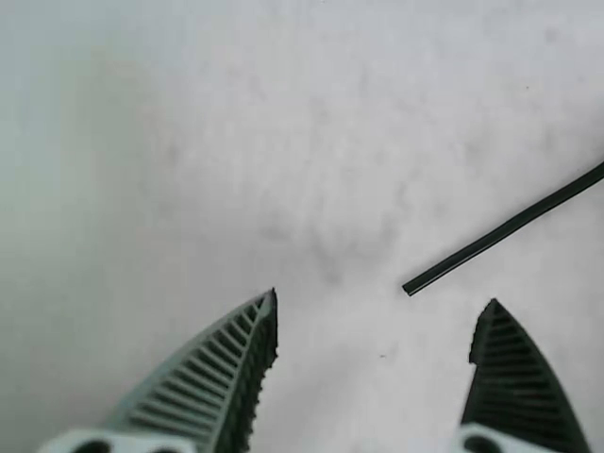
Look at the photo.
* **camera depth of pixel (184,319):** 171 mm.
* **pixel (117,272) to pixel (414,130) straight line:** 135 mm.
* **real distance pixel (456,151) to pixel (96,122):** 153 mm.
